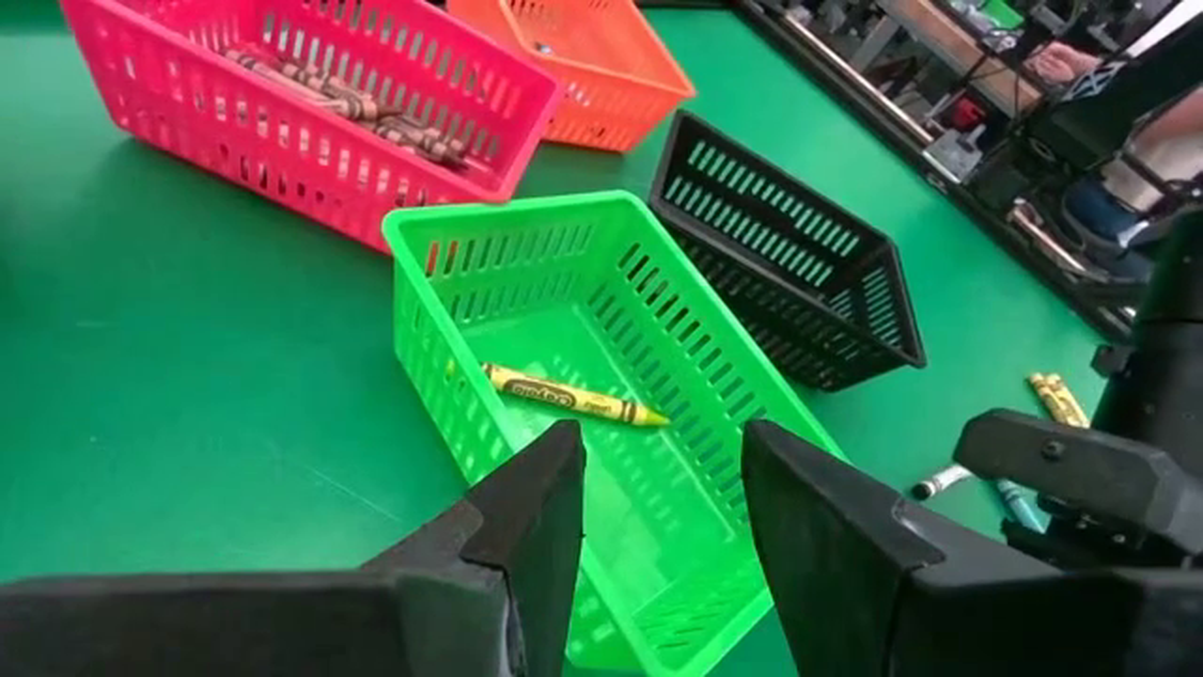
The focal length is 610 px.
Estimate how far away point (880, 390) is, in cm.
37.7
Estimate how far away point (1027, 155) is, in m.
0.618
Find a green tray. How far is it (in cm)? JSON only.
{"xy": [564, 367], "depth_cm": 26.5}
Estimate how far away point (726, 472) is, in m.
0.254
